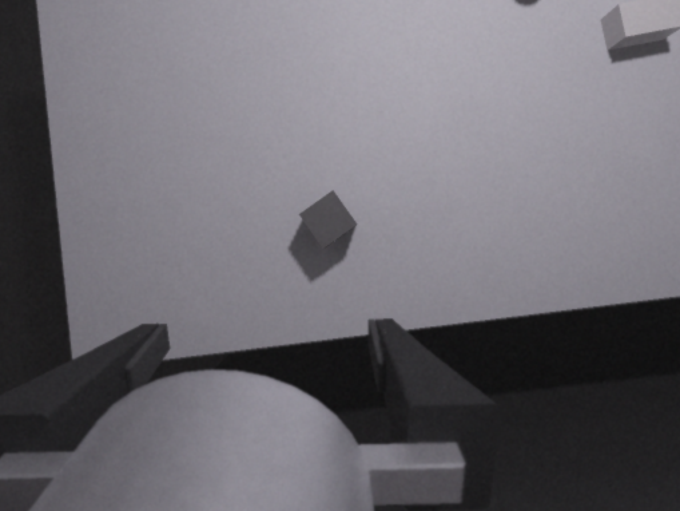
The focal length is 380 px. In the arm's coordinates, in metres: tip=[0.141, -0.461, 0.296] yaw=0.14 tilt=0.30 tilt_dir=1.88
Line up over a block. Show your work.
Block: at (327, 220)
Going straight down, the gripper lands at: (320, 270)
Gap right in the picture ≈ 0.010 m
Gap up in the picture ≈ 0.052 m
Picture right, in the arm's axes = (cos(yaw), sin(yaw)) = (cos(0.14), sin(0.14)) = (0.990, 0.140)
Picture up, in the arm's axes = (-sin(yaw), cos(yaw)) = (-0.140, 0.990)
Move = gap right · picture right + gap up · picture up = 0.010 · (0.990, 0.140) + 0.052 · (-0.140, 0.990) = (0.003, 0.053) m
Goal = tip + move = (0.141, -0.461) + (0.003, 0.053) = (0.144, -0.408) m
Distance to move = √(0.003² + 0.053²) = 0.053 m
Lined up already (within 0.02 m)? 0.053 ≥ 0.02, so no
